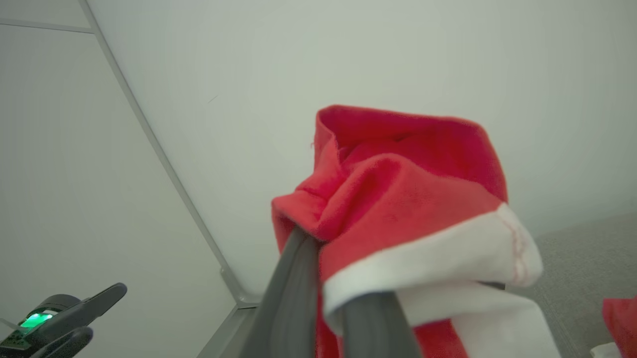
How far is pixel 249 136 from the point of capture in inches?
32.21

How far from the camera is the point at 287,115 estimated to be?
2.459 feet

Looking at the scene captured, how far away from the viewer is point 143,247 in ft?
2.79

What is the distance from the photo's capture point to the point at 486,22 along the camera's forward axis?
52.4cm

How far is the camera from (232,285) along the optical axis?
109.5 cm

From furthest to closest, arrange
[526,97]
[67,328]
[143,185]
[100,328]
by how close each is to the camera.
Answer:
[143,185], [100,328], [526,97], [67,328]

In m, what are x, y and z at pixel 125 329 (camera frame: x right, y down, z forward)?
(-0.589, 0.469, 0.733)

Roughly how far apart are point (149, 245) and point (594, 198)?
4.366 ft

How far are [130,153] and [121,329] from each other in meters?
0.59

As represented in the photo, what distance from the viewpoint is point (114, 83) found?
904mm

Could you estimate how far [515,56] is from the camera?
1.734 ft

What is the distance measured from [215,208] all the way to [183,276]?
28.9cm

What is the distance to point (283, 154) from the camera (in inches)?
31.55

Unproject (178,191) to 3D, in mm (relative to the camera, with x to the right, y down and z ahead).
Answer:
(-570, 56, 1009)

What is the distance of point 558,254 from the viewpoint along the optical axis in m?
0.36

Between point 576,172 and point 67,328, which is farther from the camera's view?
point 576,172

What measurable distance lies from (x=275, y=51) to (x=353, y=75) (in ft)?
0.77

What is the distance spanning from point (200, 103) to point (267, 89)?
25.8 cm

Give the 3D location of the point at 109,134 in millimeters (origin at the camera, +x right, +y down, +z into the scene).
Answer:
(-724, -149, 841)

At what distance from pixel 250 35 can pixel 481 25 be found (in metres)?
0.58

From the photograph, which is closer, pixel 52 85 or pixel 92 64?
pixel 52 85

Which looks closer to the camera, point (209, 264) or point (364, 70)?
point (364, 70)

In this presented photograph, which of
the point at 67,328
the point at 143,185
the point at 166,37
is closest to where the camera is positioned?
the point at 67,328
